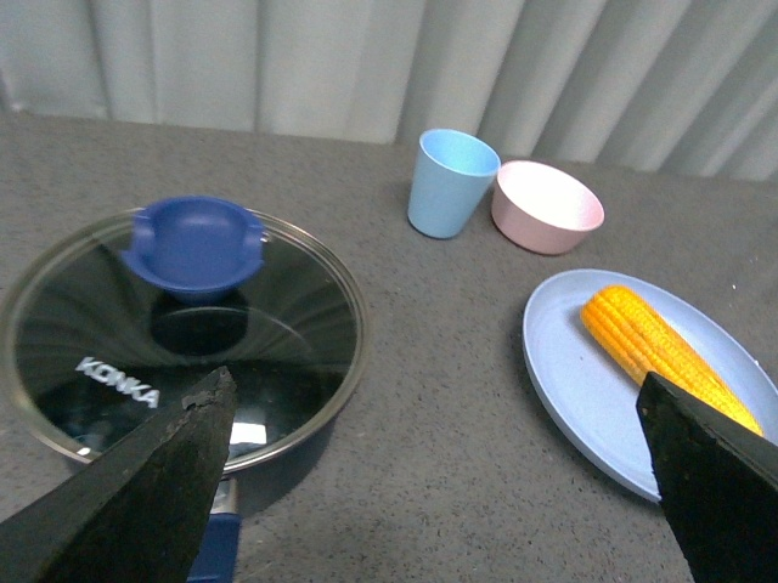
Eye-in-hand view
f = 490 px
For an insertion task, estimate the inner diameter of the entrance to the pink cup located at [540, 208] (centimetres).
10.8

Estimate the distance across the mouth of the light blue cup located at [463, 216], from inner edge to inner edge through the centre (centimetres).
7.2

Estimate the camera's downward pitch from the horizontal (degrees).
42

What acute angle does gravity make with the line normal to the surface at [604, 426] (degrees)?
1

